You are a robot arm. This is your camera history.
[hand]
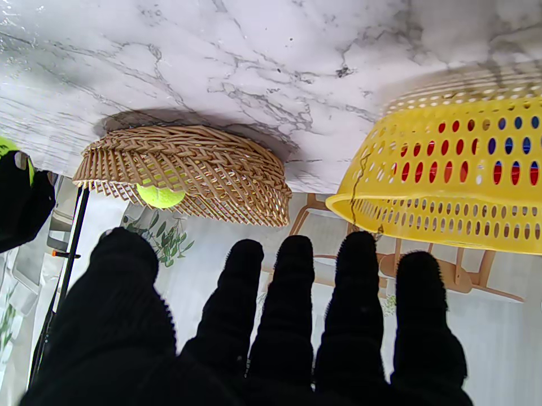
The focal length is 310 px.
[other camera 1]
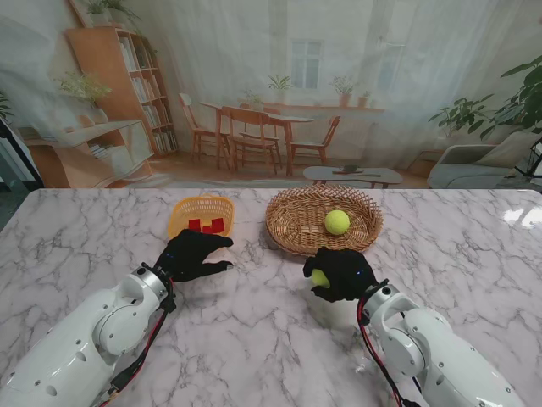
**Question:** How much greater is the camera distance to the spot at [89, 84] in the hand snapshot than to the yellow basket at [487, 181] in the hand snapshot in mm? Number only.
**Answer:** 125

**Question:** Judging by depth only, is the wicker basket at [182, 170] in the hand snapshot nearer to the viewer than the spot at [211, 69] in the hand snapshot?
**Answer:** No.

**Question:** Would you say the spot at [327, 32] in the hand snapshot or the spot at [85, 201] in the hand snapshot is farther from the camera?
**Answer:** spot at [85, 201] in the hand snapshot

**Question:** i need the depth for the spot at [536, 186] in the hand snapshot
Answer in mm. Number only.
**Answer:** 135

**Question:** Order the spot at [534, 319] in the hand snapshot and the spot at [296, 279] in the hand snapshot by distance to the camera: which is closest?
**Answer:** spot at [296, 279] in the hand snapshot

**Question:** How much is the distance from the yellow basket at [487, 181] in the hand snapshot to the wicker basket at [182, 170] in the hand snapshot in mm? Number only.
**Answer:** 227

